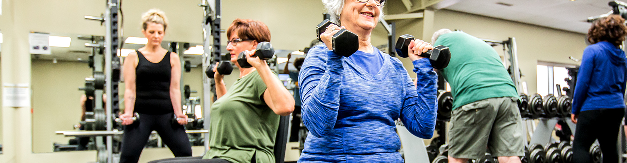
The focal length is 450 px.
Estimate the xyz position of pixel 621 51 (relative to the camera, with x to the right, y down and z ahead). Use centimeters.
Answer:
(176, -17, 243)

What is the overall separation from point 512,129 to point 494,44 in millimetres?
2724

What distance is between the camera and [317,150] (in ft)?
3.55

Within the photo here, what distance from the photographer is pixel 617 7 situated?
3079mm

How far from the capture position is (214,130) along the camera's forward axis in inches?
63.7

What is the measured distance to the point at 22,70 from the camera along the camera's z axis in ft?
14.4

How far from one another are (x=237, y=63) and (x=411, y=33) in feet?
16.9

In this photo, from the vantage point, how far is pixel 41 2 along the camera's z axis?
14.9 ft

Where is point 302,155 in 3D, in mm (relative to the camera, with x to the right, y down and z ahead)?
(-25, 187, 1130)

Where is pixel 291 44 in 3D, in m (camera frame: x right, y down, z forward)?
(-0.29, -0.49, 5.84)

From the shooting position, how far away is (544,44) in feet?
26.8

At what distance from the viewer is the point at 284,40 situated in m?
5.79

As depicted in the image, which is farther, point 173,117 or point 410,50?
point 173,117

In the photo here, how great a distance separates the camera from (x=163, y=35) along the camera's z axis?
2.84 m

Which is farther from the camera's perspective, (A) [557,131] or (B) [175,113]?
(A) [557,131]

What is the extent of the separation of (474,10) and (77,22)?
5454 millimetres

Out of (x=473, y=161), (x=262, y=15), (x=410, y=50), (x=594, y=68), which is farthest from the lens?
(x=262, y=15)

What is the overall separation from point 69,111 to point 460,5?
17.2ft

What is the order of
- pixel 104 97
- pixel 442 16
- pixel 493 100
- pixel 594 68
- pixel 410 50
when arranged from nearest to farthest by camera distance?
pixel 410 50, pixel 493 100, pixel 594 68, pixel 104 97, pixel 442 16

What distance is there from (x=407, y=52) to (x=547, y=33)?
829 centimetres

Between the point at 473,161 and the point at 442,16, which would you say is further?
the point at 442,16

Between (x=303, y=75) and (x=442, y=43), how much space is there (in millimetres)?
1219

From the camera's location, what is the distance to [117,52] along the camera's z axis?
3512mm
